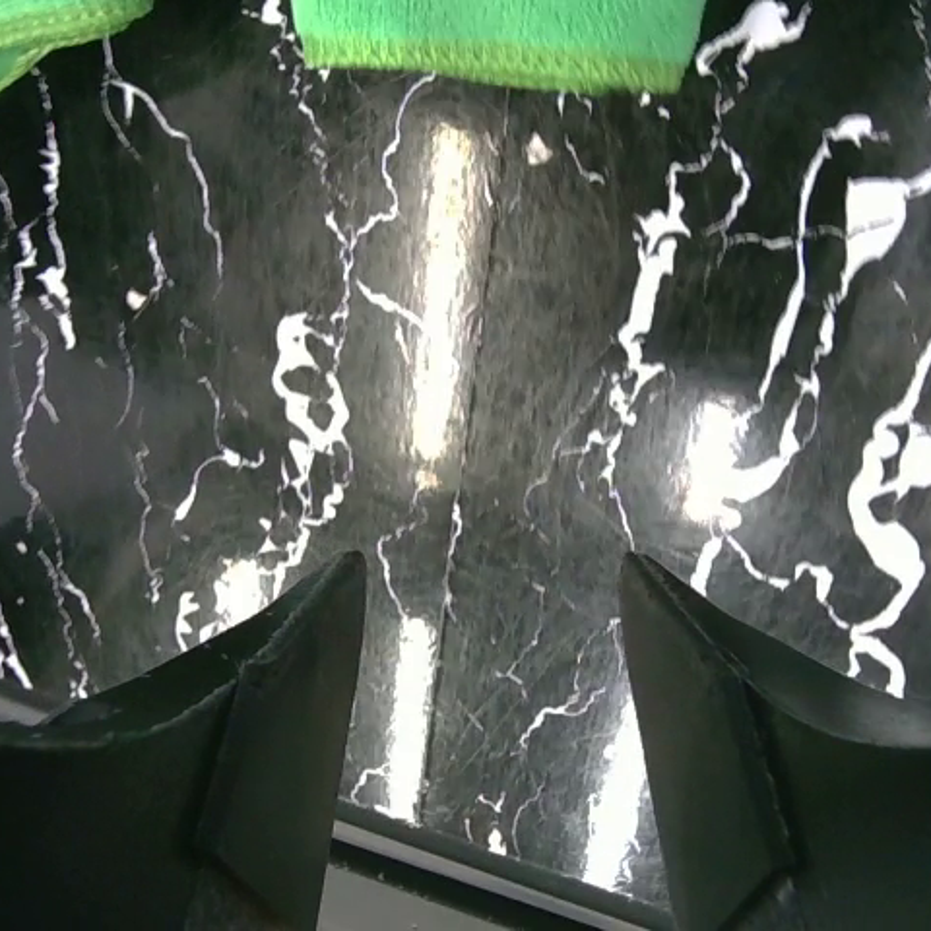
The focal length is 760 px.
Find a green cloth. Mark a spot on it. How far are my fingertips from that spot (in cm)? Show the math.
Where the fingertips would meet: at (489, 573), depth: about 14.9 cm
Green cloth: at (592, 47), depth: about 13.8 cm
Forward = object depth - fingertip depth = 13.8 - 14.9 = -1.1 cm
Right of the fingertips: about 1.9 cm
Down from the fingertips: about -9.7 cm
Straight-line distance = sqrt(forward^2 + right^2 + down^2) = sqrt((-1.1)^2 + 1.9^2 + (-9.7)^2) = 9.9 cm
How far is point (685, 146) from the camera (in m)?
0.177
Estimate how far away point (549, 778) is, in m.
0.275
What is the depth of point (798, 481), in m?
0.203
